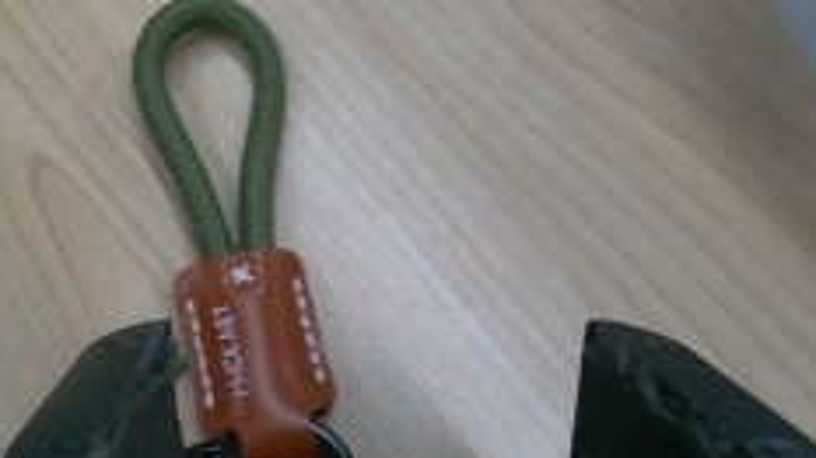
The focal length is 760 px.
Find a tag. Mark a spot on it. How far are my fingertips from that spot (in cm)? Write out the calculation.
Where the fingertips would meet: at (377, 379), depth ≈ 11.2 cm
Tag: at (260, 361), depth ≈ 13.6 cm
Forward = object depth − fingertip depth = 13.6 − 11.2 = 2.4 cm
Right of the fingertips ≈ -1.9 cm
Down from the fingertips ≈ -0.2 cm
Total distance = √(forward² + right² + down²) = √(2.4² + (-1.9)² + (-0.2)²) = 3.1 cm
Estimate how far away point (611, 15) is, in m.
0.17
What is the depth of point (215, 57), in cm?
17.0
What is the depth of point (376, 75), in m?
0.17
